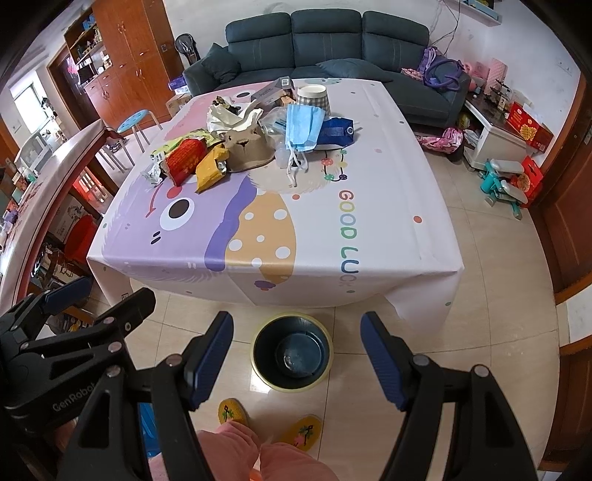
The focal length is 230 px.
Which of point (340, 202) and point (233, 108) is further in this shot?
point (233, 108)

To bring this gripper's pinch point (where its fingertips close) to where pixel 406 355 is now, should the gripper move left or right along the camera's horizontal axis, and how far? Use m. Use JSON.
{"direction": "right", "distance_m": 0.045}

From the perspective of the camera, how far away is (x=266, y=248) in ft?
0.88

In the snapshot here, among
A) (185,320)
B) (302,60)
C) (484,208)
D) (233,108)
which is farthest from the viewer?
(302,60)

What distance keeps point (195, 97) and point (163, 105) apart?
188.2 centimetres

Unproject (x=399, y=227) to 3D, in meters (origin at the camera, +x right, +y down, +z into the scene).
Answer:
(0.130, -0.035, 0.266)

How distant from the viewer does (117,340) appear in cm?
7.6

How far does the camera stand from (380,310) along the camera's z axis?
0.83 metres

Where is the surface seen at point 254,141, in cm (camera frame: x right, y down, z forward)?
(-6.7, -17.9, 32.2)

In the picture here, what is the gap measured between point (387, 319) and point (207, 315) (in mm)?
739

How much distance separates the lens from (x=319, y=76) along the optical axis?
3.798 ft

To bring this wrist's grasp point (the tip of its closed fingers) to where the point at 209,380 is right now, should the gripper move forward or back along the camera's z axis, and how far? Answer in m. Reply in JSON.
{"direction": "back", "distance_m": 0.052}

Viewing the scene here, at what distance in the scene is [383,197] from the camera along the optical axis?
0.29 meters

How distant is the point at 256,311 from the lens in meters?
0.89

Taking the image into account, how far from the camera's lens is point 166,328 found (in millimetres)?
874

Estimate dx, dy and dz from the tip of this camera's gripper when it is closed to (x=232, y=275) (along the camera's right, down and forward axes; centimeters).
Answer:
(-8.3, -1.0, 15.2)

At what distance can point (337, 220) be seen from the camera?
27.8cm

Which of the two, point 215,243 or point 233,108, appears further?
point 233,108

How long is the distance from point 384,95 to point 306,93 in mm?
305

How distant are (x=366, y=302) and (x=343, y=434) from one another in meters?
0.54

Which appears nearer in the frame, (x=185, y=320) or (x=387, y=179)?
(x=387, y=179)

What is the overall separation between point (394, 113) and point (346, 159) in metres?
0.24

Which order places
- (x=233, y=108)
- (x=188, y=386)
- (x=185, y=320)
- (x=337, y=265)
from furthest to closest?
(x=185, y=320) > (x=233, y=108) > (x=337, y=265) > (x=188, y=386)

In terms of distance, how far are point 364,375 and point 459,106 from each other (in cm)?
173.5

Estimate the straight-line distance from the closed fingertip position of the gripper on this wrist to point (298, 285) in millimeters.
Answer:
160

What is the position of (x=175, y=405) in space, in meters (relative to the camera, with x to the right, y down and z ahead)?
(-0.039, 0.048, 0.053)

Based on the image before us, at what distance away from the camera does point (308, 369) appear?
0.76 meters
